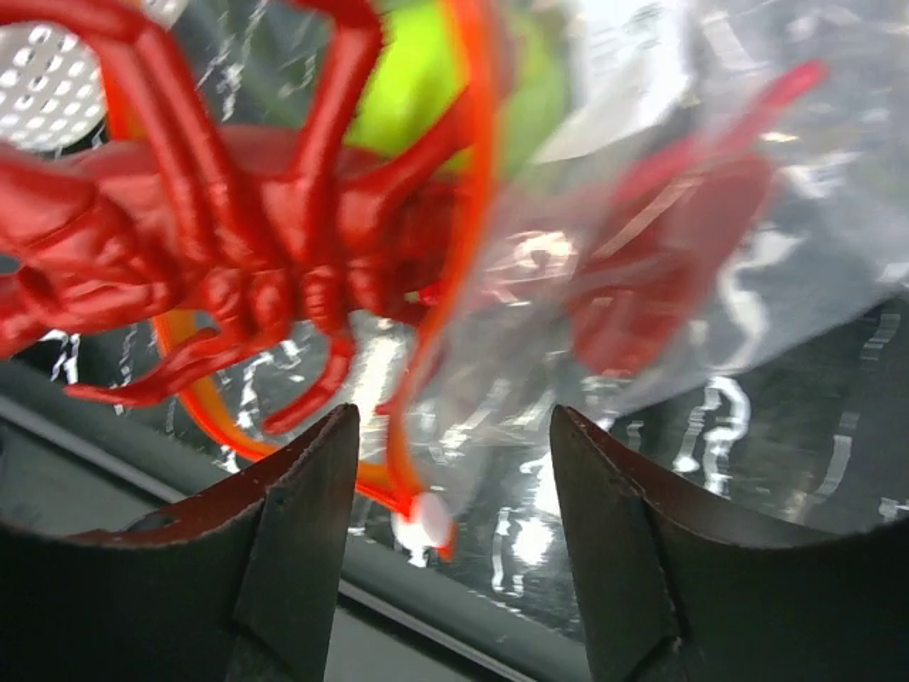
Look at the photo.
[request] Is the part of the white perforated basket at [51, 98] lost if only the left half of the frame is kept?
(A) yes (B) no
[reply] B
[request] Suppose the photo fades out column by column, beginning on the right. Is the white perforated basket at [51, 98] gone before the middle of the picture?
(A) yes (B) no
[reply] B
